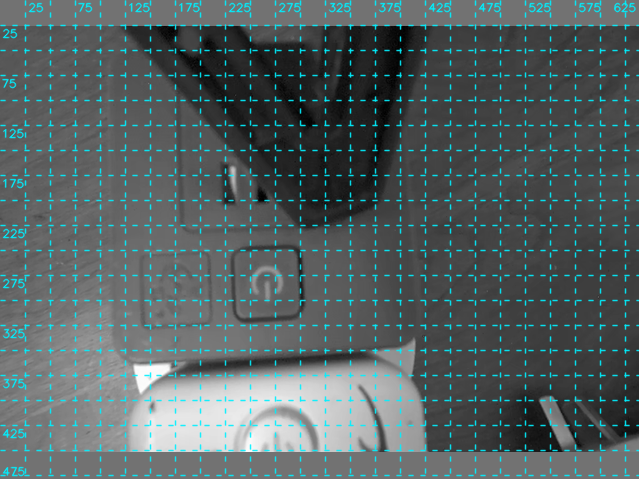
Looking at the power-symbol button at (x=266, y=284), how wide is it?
1.3 cm.
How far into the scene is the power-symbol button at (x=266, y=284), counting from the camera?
6.8 cm.
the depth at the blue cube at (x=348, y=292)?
6.9 cm.
